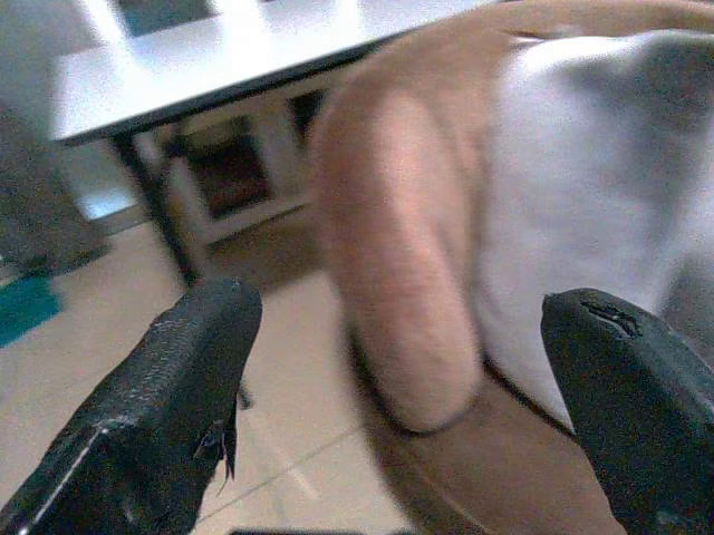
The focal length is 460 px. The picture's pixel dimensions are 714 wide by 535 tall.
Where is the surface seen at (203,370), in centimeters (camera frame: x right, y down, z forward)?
(-2.4, 1.6, 7.0)

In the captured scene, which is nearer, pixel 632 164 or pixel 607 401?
pixel 607 401

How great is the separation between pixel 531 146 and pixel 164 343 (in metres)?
0.447

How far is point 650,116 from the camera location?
35.7cm

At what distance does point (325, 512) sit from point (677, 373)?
90.0 cm

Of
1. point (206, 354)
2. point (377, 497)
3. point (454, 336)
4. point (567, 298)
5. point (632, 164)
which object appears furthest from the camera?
point (377, 497)

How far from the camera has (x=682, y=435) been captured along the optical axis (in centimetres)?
6.1

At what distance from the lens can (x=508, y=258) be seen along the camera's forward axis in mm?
507

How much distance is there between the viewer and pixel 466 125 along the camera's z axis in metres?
0.624

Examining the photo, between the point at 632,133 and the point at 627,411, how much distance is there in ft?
1.216

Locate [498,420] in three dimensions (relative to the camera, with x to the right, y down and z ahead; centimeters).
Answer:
(16.7, 18.7, 55.5)

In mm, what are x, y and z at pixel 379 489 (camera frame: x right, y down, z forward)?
(34, 422, 861)

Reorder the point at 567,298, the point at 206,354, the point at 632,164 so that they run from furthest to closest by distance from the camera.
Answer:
1. the point at 632,164
2. the point at 567,298
3. the point at 206,354

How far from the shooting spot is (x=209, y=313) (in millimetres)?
75

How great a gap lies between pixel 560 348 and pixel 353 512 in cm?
86.4

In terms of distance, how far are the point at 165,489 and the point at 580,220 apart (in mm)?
434

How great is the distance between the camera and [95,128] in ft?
1.860

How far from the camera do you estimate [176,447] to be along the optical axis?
64 millimetres

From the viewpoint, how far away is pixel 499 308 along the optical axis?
524 mm

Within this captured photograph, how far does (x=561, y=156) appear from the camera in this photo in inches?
16.58

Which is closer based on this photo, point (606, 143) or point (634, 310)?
point (634, 310)

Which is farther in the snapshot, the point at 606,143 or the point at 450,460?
the point at 450,460

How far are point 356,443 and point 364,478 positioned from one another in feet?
0.248
